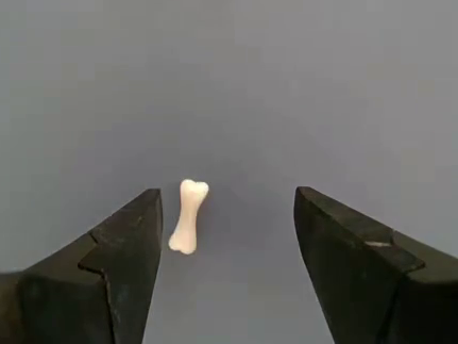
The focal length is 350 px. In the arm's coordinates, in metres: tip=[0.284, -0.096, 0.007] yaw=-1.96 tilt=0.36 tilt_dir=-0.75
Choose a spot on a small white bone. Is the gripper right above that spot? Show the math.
Small white bone: pixel (187, 216)
Going straight down, the gripper lands at: (218, 204)
Gap right in the image ≈ -0.011 m
Gap up in the image ≈ -0.003 m
Image right, in the arm's axes = (cos(yaw), sin(yaw)) = (cos(-1.96), sin(-1.96)) = (-0.379, -0.925)
Image up, in the arm's axes = (-sin(yaw), cos(yaw)) = (0.925, -0.379)
Move = gap right × image right + gap up × image up = -0.011 × (-0.379, -0.925) + (-0.003) × (0.925, -0.379) = (0.001, 0.011) m
Target = tip + move = (0.284, -0.096) + (0.001, 0.011) = (0.285, -0.085) m
Distance to move = √(0.001² + 0.011²) = 0.011 m
Lined up (within 0.02 m)? 0.011 < 0.02, so yes
